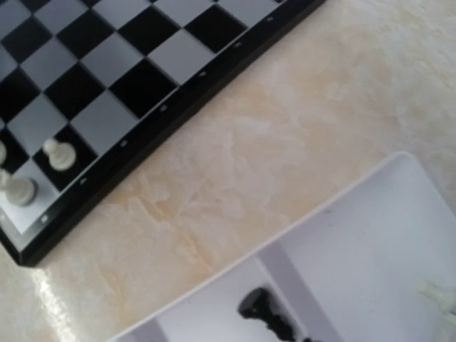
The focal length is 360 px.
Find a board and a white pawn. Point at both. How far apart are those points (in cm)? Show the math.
Board: pixel (103, 76), depth ~ 22.2 cm
White pawn: pixel (60, 153), depth ~ 19.9 cm
Difference across the image ~ 5.3 cm
Depth difference = 22.2 - 19.9 = 2.3 cm
Distance = sqrt(difference across the image**2 + depth difference**2) = sqrt(5.3**2 + 2.3**2) = 5.8 cm
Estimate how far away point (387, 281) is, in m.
0.201
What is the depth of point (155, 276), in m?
0.203
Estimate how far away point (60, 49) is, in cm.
22.8
